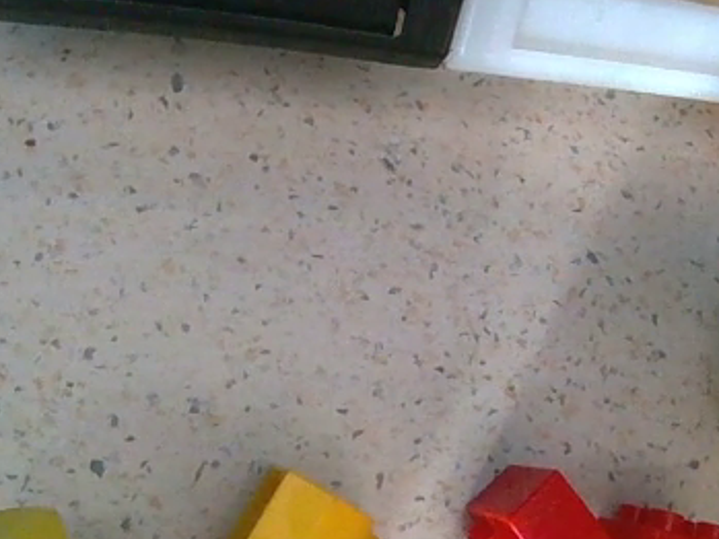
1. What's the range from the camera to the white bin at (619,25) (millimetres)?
Roughly 222mm from the viewpoint.
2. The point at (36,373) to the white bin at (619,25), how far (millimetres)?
The distance is about 182mm.
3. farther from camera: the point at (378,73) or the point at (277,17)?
It's the point at (378,73).
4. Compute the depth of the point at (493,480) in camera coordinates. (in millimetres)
Depth: 232mm.
